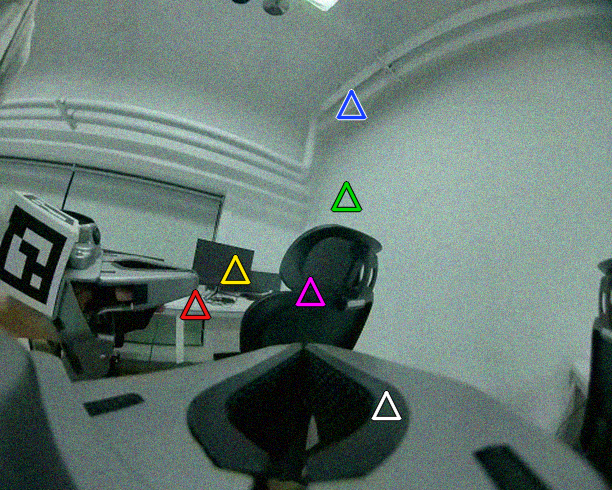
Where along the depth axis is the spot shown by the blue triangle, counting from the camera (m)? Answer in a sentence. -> Looking through the camera, the spot shown by the blue triangle is about 1.57 metres away.
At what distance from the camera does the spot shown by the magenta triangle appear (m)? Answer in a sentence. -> The spot shown by the magenta triangle lies at roughly 0.38 metres from the camera.
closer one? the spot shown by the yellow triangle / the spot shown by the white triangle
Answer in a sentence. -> In this photo, of the spot shown by the yellow triangle and the spot shown by the white triangle, the one closer to the camera is the spot shown by the white triangle.
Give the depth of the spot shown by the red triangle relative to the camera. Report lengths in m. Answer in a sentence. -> The camera sees the spot shown by the red triangle at a depth of 1.08 metres.
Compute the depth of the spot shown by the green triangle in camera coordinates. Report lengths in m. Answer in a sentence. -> The z-distance from the camera to the spot shown by the green triangle is 1.82 metres.
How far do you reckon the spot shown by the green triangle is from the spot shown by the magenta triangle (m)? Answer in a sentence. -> The spot shown by the magenta triangle lies at a distance from the spot shown by the green triangle of about 1.62 metres.
